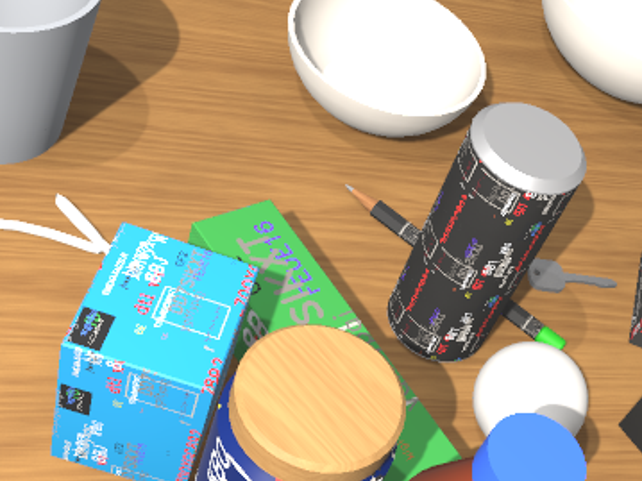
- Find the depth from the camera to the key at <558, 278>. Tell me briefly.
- 587 mm from the camera.
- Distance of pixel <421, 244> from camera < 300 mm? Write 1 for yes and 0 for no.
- 0
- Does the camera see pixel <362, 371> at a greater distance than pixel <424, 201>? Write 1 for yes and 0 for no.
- 0
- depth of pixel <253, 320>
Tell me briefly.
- The depth is 480 mm.
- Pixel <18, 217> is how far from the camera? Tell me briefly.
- I'd say 531 mm.
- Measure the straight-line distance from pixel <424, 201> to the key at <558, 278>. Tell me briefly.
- That's roughly 87 mm.
